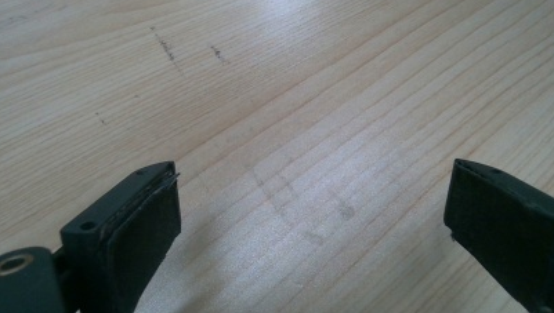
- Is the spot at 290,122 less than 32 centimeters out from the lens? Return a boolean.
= true
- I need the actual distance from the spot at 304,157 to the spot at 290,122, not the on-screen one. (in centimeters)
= 1.9
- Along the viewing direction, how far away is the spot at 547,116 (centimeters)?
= 13.7
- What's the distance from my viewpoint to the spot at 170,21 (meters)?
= 0.169
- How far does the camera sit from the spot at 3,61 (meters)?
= 0.157
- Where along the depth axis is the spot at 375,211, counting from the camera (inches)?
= 4.7
